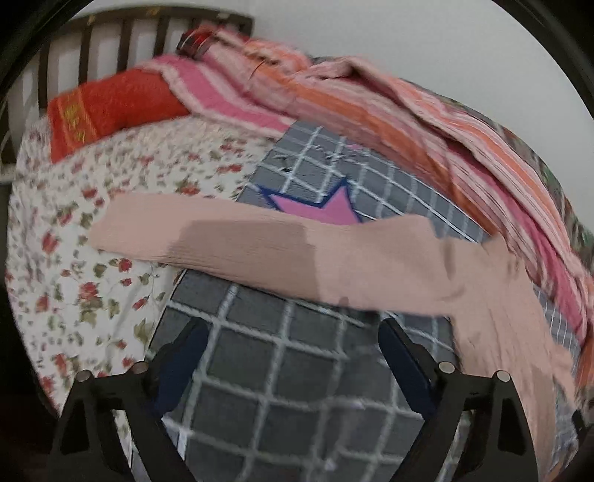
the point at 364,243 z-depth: 21.9 cm
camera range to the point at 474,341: 18.1 cm
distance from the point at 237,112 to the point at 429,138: 38.5 cm
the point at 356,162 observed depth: 30.0 cm
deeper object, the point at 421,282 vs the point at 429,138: The point at 429,138
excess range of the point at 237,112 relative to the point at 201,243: 22.1 cm
